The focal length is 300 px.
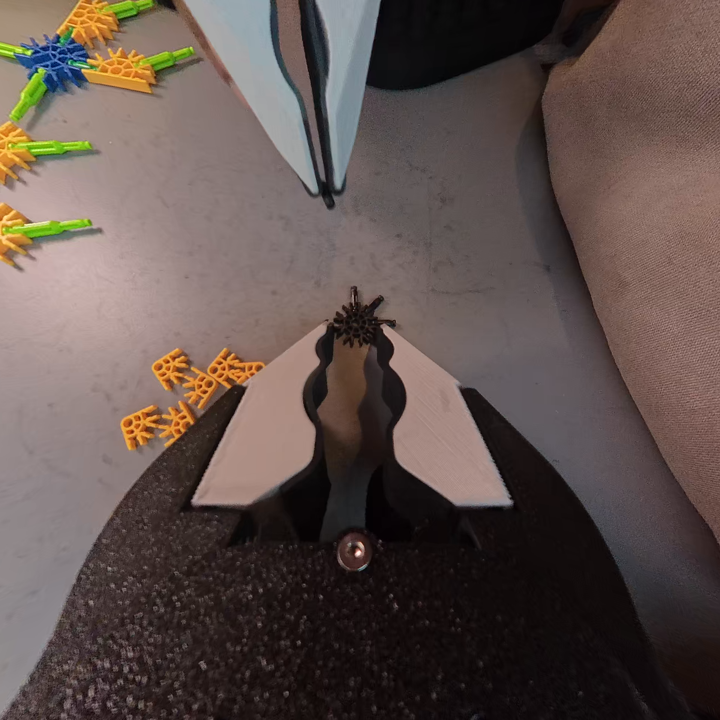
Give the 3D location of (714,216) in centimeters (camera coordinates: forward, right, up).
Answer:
(11.5, 13.5, 5.5)

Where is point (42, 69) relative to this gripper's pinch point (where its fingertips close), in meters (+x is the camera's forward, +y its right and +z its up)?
(0.019, -0.181, 0.150)

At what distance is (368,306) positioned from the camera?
157 mm

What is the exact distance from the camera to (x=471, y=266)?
0.565 feet

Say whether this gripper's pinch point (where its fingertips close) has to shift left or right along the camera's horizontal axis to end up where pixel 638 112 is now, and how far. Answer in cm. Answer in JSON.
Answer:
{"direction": "right", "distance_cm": 12.7}

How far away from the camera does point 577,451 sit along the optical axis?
150mm

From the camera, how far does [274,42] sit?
0.090 meters

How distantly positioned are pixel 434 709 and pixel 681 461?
0.561ft

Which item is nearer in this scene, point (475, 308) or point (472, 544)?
point (472, 544)

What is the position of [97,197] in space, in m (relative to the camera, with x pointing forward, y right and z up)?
(0.163, -0.142, 0.088)

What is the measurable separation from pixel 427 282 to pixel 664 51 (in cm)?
13.1

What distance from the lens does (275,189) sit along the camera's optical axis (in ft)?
0.572

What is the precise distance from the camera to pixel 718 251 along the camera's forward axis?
11.4cm

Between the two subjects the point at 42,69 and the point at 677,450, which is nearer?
the point at 677,450

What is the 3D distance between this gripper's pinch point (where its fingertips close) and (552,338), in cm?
10.6

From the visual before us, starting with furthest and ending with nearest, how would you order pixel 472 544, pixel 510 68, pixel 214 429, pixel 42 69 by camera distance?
pixel 510 68 > pixel 42 69 > pixel 214 429 > pixel 472 544

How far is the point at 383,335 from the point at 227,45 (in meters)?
0.104

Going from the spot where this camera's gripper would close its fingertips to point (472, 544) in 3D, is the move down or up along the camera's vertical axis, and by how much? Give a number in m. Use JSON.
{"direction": "down", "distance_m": 0.051}

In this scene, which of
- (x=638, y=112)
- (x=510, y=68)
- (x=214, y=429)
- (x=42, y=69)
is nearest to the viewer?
(x=214, y=429)

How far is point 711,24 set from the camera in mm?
111

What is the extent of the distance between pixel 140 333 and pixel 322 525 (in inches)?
4.91

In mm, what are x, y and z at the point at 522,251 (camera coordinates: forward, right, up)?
(178, 95, 64)

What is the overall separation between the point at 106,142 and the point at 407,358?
0.698 ft

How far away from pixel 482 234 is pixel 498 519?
0.539 ft

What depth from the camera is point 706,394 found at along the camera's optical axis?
12.2 cm

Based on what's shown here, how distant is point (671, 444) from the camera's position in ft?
0.462

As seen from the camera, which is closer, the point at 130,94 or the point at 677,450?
the point at 677,450
